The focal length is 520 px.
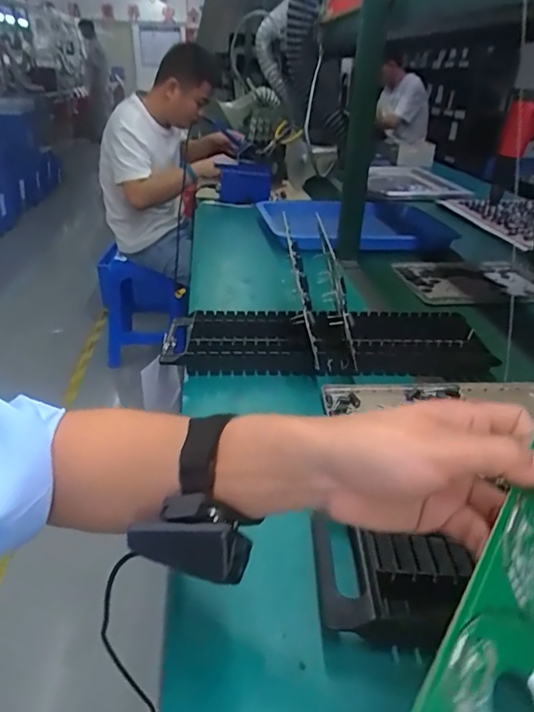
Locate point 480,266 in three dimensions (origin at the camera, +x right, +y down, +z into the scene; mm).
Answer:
(441, -184, 1073)

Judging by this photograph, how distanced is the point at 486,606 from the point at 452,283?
858mm

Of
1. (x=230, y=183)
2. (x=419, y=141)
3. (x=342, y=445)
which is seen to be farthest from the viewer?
(x=419, y=141)

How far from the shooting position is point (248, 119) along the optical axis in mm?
2100

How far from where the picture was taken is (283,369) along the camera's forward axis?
67.9 cm

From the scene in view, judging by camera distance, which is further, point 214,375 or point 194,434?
point 214,375

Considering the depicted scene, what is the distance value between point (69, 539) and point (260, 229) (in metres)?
0.804

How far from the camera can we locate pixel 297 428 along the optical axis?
0.951 ft

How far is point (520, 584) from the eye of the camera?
24.7 centimetres

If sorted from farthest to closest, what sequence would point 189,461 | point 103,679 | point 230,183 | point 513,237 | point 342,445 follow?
point 230,183 → point 513,237 → point 103,679 → point 189,461 → point 342,445

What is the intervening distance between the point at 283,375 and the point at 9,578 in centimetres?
40.7

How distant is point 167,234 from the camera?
64.02 inches

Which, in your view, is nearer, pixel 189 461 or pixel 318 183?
pixel 189 461

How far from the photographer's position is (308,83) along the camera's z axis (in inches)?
52.89

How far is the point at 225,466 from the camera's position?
0.312m

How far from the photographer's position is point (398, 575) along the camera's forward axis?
0.376 meters

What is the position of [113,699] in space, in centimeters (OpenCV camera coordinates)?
(-17.8, 39.9, 60.4)

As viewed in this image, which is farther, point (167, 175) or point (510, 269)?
point (167, 175)

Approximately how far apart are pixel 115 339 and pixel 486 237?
1429 millimetres

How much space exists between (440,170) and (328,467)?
2.076 meters

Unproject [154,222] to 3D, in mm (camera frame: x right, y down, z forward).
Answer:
(-385, -457, 1779)

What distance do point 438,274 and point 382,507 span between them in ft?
2.693

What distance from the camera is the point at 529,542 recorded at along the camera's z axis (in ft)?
0.846
